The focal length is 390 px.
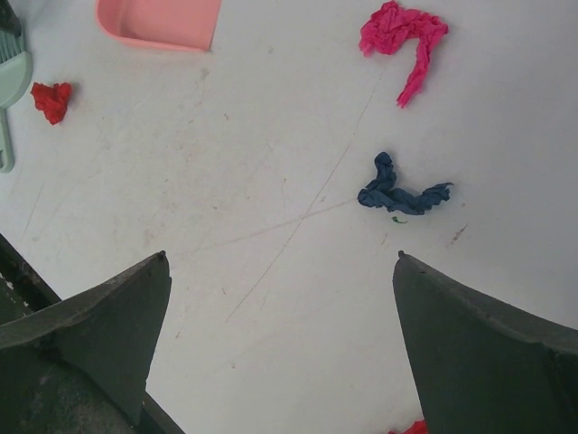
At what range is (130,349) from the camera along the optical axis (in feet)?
0.36

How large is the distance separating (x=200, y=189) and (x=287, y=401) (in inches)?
7.89

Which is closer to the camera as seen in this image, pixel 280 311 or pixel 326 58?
pixel 280 311

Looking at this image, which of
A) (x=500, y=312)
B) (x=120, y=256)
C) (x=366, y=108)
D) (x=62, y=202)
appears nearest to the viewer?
(x=500, y=312)

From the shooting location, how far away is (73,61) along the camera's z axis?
1.434 ft

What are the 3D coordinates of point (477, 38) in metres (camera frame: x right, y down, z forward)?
(0.159, -0.151, 0.329)

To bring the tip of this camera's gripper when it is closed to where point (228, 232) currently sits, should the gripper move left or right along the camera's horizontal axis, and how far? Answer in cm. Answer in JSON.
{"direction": "left", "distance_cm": 5.2}

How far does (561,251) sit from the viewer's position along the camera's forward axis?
0.28 m

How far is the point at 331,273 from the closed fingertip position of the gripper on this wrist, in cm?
18.0

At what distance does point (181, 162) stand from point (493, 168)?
275mm

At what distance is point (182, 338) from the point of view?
1.129 feet

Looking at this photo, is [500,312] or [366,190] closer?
[500,312]

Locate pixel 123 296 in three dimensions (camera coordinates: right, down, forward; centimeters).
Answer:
(-4.4, 2.1, 10.4)

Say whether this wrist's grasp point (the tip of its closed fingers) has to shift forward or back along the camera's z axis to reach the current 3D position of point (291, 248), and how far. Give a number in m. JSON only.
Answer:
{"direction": "forward", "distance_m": 0.185}

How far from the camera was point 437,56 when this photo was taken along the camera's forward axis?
33.4 centimetres

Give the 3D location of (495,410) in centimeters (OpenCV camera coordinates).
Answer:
(4.2, 3.9, 7.8)

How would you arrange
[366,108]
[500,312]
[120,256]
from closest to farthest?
[500,312]
[366,108]
[120,256]

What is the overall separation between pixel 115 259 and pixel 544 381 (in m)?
0.38

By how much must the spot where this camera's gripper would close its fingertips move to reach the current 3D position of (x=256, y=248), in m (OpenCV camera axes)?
(-0.026, 0.010, 0.193)

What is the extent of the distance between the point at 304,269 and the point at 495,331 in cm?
25.2

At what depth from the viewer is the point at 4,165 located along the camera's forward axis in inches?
17.07

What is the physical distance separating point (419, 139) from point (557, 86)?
11.2 cm

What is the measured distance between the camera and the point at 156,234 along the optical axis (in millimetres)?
370

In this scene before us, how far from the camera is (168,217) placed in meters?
0.37

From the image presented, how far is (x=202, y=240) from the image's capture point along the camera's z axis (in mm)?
357

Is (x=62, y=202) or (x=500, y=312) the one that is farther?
(x=62, y=202)

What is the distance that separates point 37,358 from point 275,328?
269 mm
